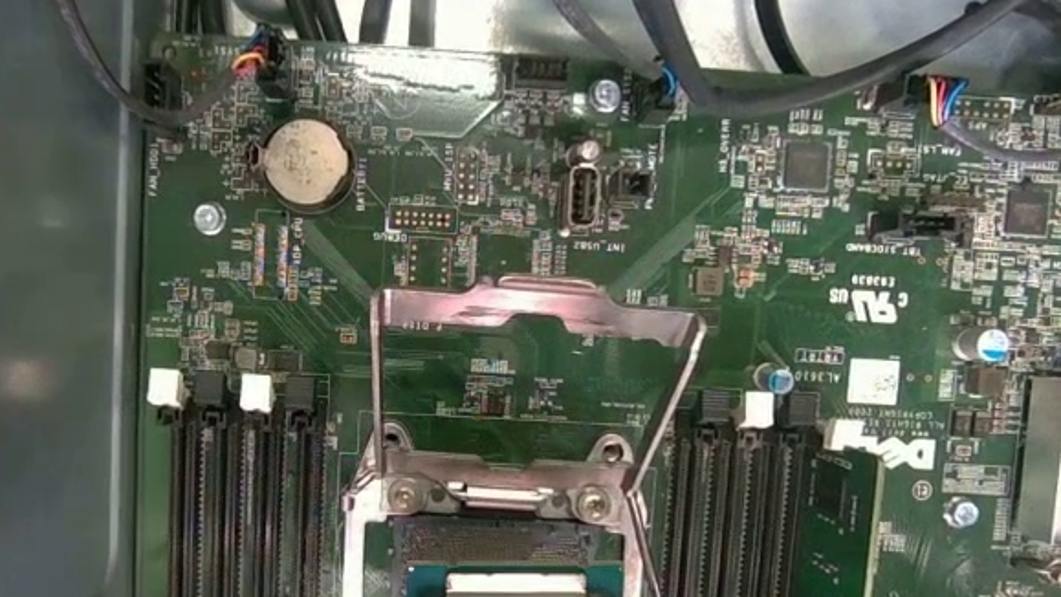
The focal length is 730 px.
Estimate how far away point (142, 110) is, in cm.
15.5
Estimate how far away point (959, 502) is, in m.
0.19
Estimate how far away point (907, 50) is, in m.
0.17
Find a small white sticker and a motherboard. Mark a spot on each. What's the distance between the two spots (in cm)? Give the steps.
Small white sticker: at (875, 378), depth ≈ 18.6 cm
Motherboard: at (770, 337), depth ≈ 18.4 cm
Difference in the image plane ≈ 3.0 cm
Depth difference = 18.6 - 18.4 = 0.2 cm
Distance = sqrt(difference in the image plane^2 + depth difference^2) = sqrt(3.0^2 + 0.2^2) = 3.0 cm
